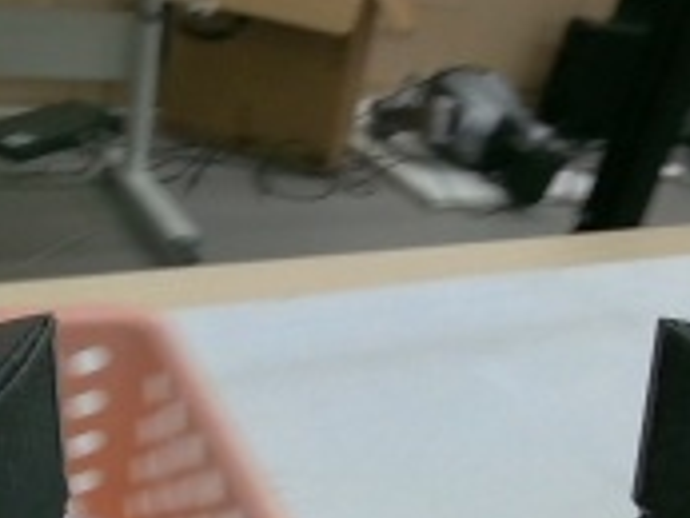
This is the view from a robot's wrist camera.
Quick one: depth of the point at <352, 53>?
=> I'd estimate 2306 millimeters.
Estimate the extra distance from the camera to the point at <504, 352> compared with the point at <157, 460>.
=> 209 millimeters more distance.
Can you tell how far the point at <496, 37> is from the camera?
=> About 3146 millimeters.
